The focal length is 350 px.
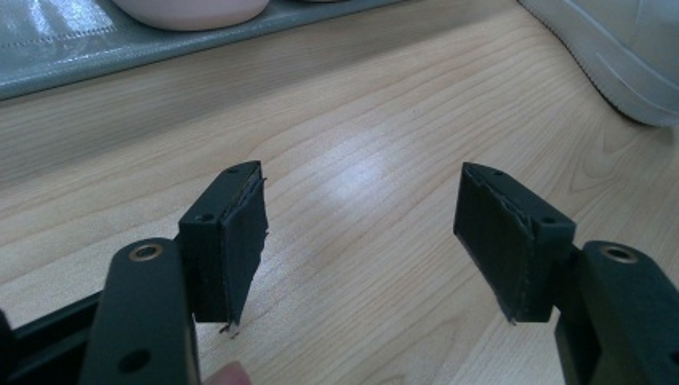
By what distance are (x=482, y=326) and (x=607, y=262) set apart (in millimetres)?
114

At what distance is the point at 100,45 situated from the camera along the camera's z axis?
0.577 feet

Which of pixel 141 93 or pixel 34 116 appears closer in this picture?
pixel 34 116

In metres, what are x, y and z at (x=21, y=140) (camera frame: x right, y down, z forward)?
(-0.135, -0.022, 0.147)

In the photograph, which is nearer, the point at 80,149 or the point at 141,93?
the point at 80,149

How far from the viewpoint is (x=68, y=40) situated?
0.567 feet

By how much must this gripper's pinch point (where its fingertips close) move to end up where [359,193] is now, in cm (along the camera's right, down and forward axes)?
(0.1, -0.2, 7.3)

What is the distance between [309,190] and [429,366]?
98 mm

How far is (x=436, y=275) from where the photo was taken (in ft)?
0.570

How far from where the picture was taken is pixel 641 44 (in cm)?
28.9

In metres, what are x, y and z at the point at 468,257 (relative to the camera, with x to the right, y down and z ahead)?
(0.068, 0.034, 0.184)

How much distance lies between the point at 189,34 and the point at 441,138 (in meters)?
0.162

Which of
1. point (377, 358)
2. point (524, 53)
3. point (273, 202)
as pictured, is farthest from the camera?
point (524, 53)

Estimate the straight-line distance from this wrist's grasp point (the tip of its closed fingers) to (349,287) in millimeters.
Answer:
62

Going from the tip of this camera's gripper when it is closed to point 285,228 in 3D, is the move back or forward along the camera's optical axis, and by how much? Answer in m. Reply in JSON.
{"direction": "forward", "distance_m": 0.051}

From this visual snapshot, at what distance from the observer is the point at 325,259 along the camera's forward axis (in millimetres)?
161

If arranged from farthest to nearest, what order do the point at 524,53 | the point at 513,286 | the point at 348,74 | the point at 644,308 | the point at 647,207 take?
the point at 524,53, the point at 647,207, the point at 348,74, the point at 513,286, the point at 644,308

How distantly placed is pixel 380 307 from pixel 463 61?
8.42 inches

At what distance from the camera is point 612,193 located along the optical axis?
0.823 ft

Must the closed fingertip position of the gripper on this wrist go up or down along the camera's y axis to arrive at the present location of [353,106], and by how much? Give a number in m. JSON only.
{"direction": "up", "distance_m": 0.055}

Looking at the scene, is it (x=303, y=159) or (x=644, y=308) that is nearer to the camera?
(x=644, y=308)

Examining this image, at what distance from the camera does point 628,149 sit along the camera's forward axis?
0.287 metres

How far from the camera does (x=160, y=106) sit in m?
0.175

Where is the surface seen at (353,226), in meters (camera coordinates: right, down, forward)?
(0.007, 0.017, 0.174)

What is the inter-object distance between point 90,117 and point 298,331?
0.448ft

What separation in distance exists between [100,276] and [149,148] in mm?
61

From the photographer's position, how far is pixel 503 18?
13.34 inches
